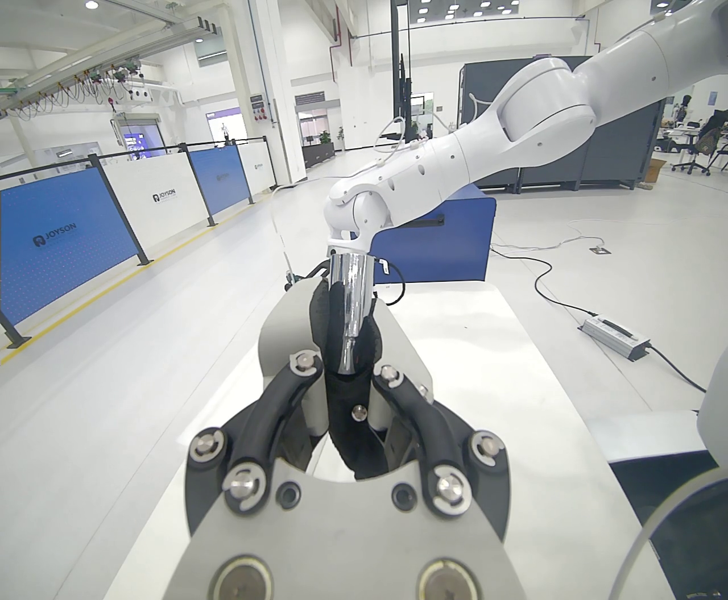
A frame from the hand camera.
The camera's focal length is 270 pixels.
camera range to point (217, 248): 3.29 m
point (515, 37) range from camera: 5.25 m
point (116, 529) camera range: 0.84 m
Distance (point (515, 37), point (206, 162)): 6.77 m
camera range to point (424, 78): 6.00 m
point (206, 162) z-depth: 4.15 m
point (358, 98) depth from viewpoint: 7.02 m
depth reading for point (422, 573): 0.05 m
